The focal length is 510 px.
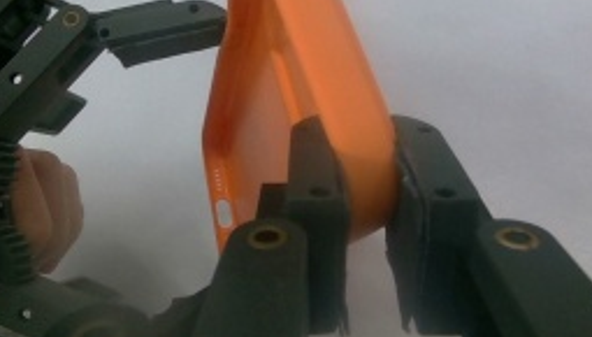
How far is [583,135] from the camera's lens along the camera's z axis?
19.9 centimetres

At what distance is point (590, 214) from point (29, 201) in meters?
0.201

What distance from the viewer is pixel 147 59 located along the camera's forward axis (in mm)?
164

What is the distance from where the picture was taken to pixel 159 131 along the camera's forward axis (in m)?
0.309

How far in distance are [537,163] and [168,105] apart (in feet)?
0.701

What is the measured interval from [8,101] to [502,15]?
21.2 centimetres

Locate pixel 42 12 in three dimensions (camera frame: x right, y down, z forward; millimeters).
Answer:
(-78, -48, 155)

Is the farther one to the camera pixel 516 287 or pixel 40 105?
pixel 40 105

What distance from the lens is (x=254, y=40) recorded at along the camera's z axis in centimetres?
14.5

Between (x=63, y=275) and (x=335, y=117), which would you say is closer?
(x=335, y=117)

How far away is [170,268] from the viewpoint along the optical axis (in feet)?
0.864

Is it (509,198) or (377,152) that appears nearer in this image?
(377,152)

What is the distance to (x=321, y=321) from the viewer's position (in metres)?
0.076

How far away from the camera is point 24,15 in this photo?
152 millimetres

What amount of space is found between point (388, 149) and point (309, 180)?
0.019 m

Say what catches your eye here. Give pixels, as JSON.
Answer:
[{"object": "orange phone case", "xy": [300, 80]}]

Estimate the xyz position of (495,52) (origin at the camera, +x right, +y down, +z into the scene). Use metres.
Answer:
(0.094, -0.055, 0.230)

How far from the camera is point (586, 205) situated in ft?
0.618
